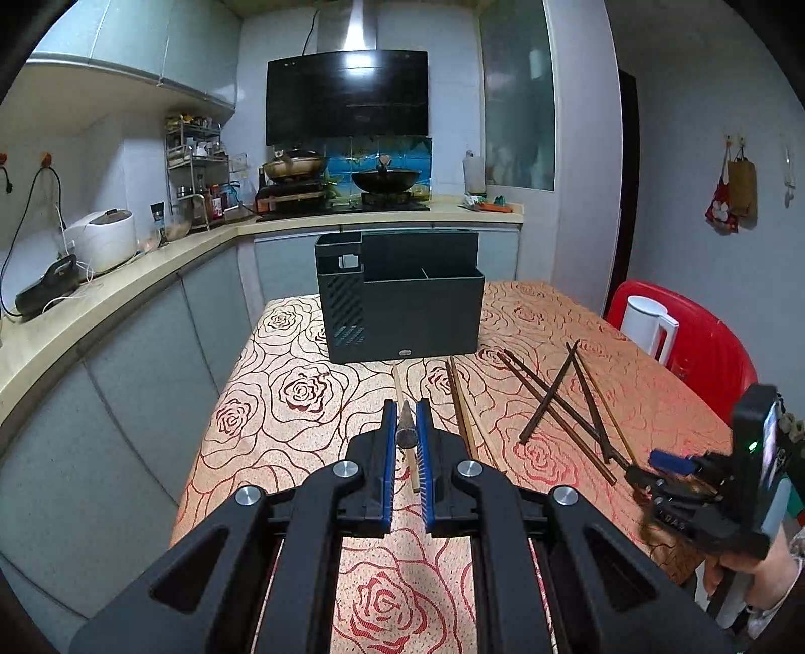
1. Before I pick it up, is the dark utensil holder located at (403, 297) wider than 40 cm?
no
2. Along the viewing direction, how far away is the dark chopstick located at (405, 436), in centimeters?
It's 11.9 cm away.
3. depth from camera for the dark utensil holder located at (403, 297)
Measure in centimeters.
37.8 cm.
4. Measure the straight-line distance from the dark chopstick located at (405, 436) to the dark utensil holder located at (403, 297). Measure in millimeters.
Straight line: 273 mm.
